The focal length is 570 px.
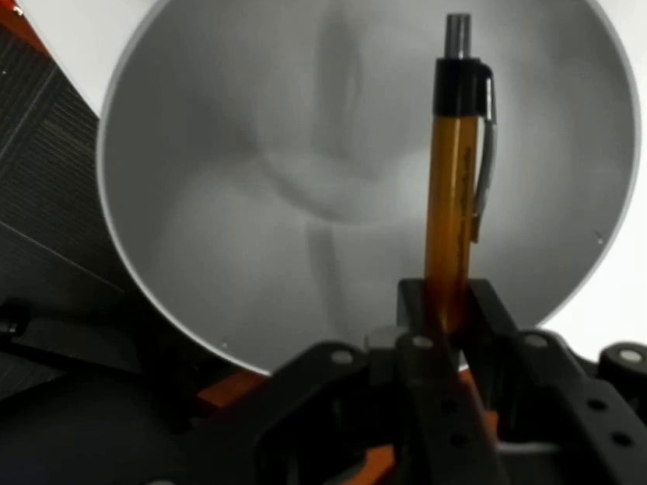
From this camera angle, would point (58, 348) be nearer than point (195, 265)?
No

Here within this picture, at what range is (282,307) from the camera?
226 mm

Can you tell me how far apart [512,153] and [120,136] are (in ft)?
0.451

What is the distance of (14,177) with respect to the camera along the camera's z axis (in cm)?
107.0

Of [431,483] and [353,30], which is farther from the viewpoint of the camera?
[353,30]

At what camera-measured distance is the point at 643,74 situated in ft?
0.744

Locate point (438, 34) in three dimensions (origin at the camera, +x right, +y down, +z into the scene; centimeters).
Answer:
(4.3, -7.7, 21.3)

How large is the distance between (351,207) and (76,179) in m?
0.957

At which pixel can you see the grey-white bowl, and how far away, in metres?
[179, 207], 0.201 metres

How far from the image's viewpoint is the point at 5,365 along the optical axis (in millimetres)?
1322

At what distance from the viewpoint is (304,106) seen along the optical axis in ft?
0.742

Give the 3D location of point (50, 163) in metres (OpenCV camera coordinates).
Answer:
(-0.495, -0.143, 1.057)

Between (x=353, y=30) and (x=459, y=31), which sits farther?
(x=353, y=30)

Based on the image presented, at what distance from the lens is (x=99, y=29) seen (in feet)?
0.703

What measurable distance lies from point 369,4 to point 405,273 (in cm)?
10.9

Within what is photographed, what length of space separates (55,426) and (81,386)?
0.200 ft

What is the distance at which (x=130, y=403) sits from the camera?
790 mm

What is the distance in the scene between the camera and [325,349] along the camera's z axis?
121mm
